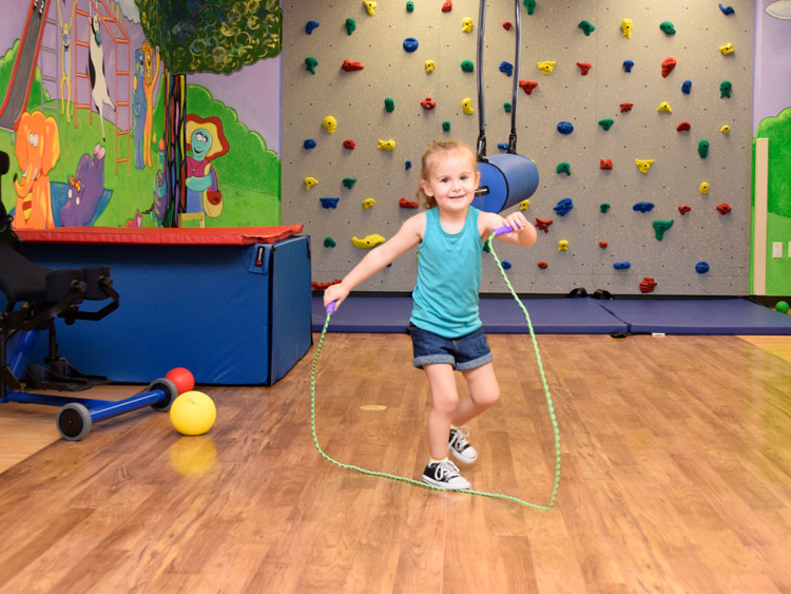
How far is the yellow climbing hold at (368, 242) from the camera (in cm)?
733.2
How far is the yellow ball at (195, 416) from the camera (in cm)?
322.7
